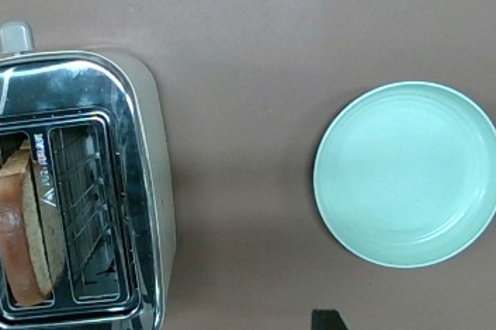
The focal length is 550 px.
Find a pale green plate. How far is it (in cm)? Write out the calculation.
Position in the image: (409, 166)
Opposite edges: (409, 82), (409, 267)
Span in pixels = 267 - 82 = 185 px
True span ≈ 19.9 cm
Depth = focal length * true span / span in pixels = 550 * 19.9 / 185 = 59.2 cm
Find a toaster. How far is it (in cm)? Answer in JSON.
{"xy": [80, 108], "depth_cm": 40.4}
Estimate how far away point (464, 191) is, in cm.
57.9
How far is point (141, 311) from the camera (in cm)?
42.5
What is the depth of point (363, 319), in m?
0.609
